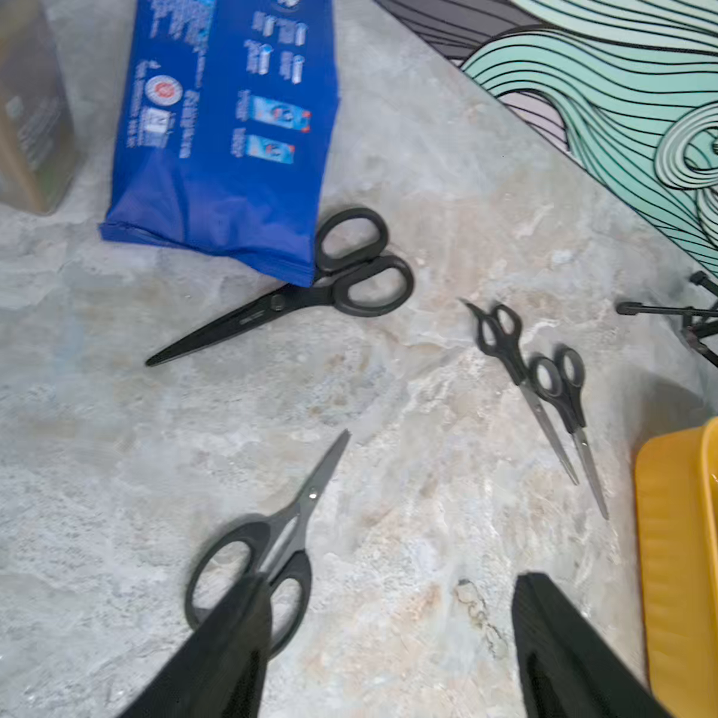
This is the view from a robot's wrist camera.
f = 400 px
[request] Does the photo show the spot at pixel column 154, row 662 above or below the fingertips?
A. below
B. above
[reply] A
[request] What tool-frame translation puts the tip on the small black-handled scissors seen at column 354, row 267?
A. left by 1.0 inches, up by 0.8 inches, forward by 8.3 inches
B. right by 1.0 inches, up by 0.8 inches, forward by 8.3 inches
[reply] A
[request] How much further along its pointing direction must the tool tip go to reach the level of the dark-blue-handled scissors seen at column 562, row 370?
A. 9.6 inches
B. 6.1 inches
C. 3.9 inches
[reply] A
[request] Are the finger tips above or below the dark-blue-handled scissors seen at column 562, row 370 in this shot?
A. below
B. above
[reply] A
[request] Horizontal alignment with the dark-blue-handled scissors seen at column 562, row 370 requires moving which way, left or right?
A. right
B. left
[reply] A
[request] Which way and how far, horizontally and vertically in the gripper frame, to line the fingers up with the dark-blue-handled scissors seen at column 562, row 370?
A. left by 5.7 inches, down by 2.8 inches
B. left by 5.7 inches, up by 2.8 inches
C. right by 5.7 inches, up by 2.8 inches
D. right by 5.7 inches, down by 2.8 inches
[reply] D
